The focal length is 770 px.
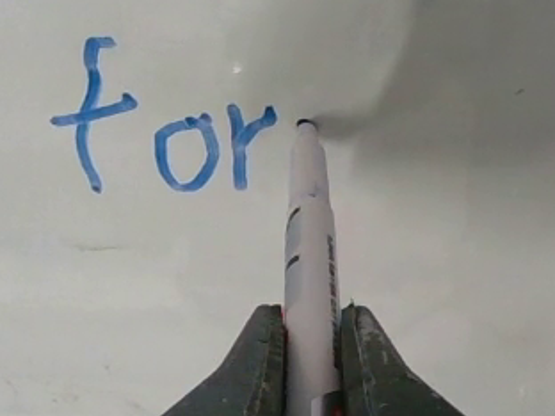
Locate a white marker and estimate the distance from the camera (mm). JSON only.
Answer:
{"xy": [306, 240], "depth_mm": 147}

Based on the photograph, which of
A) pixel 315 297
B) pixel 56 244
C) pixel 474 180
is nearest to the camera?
pixel 315 297

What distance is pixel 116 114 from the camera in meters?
0.190

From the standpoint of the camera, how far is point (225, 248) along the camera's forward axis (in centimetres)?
21.7

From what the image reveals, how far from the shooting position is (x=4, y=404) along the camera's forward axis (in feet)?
0.967

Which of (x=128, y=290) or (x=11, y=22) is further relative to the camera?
(x=128, y=290)

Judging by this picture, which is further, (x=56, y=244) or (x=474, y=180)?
(x=56, y=244)

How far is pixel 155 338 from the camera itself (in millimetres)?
251

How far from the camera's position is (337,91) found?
17.6cm

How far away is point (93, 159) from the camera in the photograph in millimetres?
201

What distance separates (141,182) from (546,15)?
0.108 metres

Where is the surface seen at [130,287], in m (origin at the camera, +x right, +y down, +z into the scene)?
(-0.044, 0.024, 0.235)

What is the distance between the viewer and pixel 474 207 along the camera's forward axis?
19.4 cm

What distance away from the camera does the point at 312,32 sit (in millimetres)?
167

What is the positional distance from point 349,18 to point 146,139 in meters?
0.061

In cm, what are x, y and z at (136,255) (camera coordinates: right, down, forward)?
(-4.1, 1.4, 22.4)

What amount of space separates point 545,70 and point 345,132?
1.87 inches

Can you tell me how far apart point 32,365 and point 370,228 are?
0.457ft
